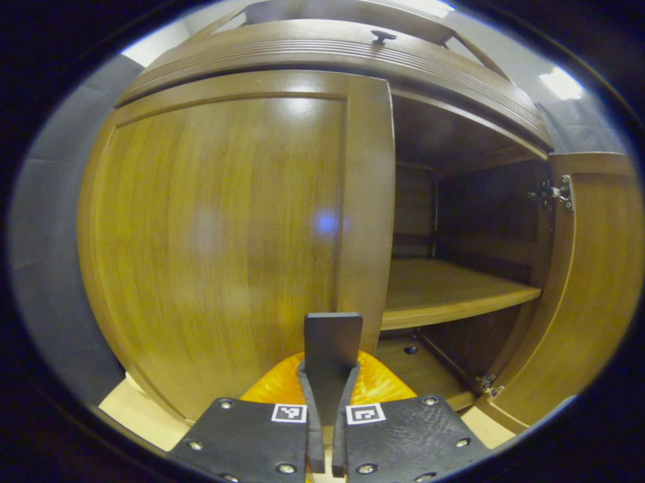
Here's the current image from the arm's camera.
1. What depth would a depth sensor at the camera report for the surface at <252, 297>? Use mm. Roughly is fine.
It's 99mm away.
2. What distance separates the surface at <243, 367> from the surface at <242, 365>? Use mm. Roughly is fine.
I get 2mm.
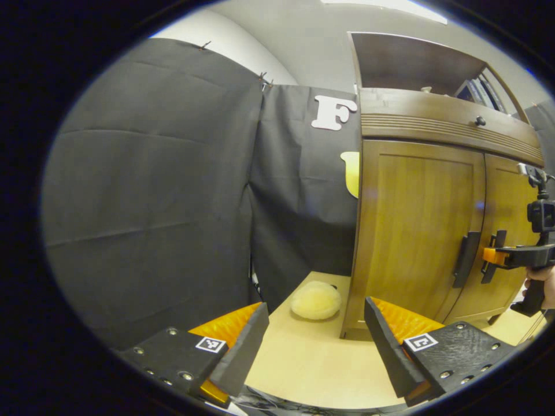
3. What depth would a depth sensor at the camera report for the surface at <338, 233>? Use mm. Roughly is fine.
It's 939mm away.
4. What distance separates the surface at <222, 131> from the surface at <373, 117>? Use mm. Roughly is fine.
I get 801mm.
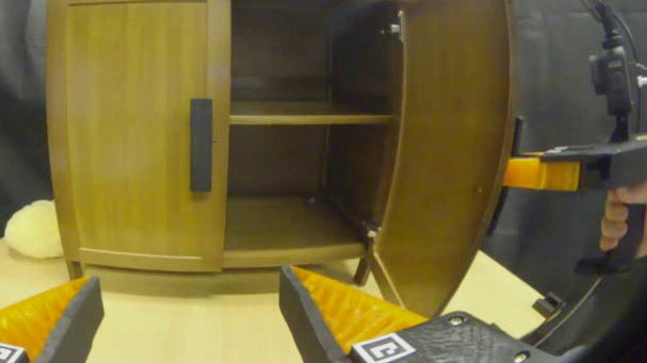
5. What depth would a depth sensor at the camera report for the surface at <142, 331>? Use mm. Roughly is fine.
It's 439mm away.
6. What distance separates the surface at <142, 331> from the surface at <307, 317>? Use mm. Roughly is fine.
I get 452mm.
